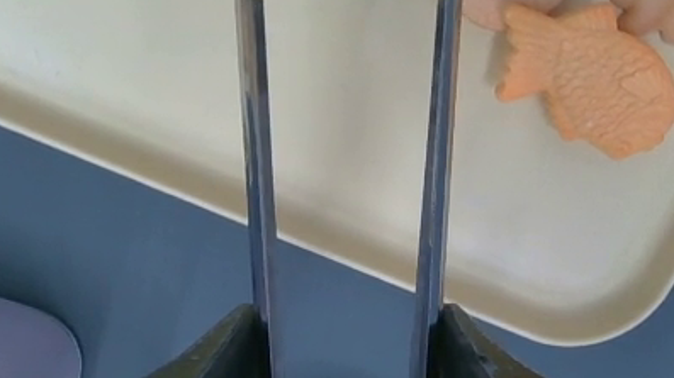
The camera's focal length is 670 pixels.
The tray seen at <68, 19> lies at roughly 209 millimeters from the camera.
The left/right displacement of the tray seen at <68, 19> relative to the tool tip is 90 millimeters to the left.
